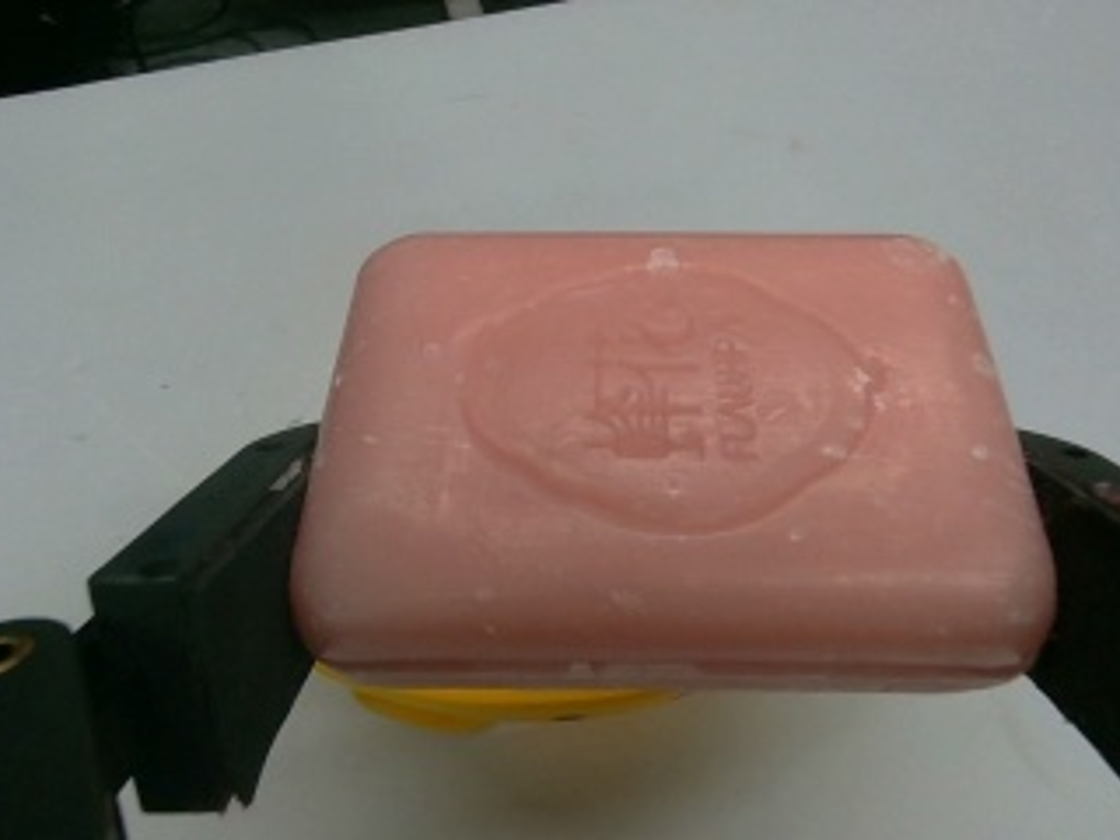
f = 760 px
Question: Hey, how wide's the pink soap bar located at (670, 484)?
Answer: About 2.0in, judging by the image.

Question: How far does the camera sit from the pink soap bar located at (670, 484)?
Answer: Roughly 2.9in from the viewpoint.

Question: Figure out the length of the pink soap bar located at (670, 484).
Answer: Somewhere around 2.8in.

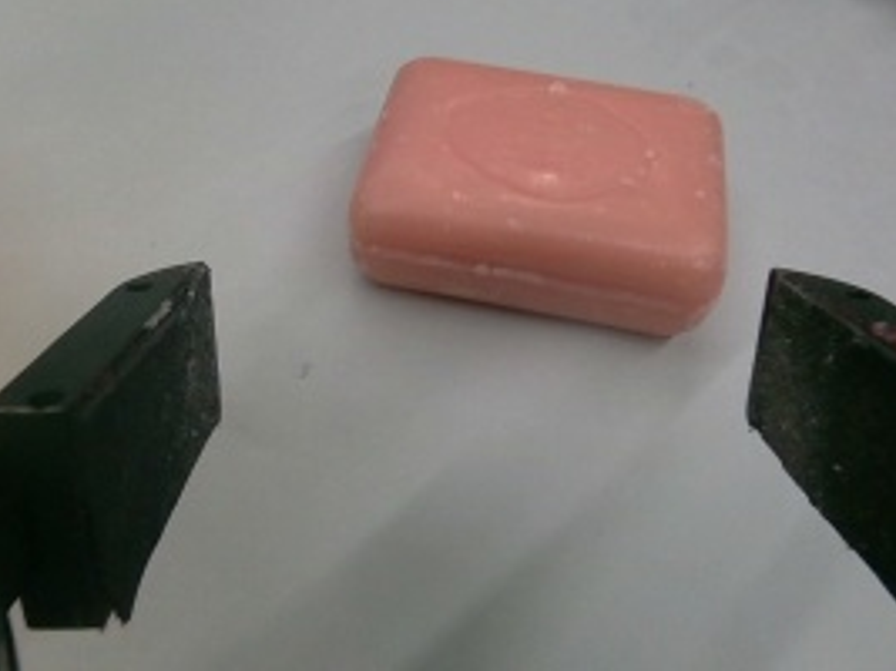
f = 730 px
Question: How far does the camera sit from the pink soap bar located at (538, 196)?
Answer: Roughly 5.8in from the viewpoint.

